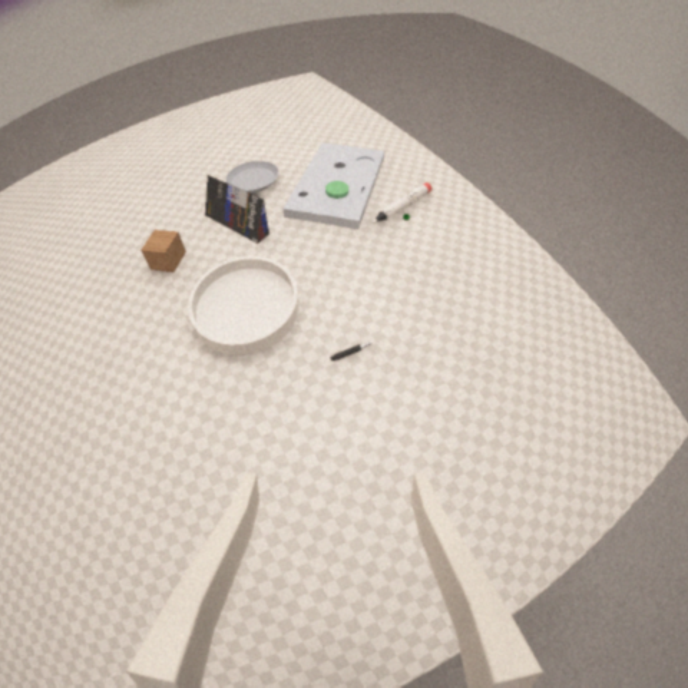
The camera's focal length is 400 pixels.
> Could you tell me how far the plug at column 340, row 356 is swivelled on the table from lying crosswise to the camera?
about 25 degrees
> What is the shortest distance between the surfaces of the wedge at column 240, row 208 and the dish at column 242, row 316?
about 43 mm
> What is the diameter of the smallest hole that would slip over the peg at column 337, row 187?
about 33 mm
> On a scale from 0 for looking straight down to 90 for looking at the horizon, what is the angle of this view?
about 32 degrees
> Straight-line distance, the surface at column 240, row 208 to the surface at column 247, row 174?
about 132 mm
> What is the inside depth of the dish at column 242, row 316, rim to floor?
about 17 mm
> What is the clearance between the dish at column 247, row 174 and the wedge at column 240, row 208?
about 35 mm
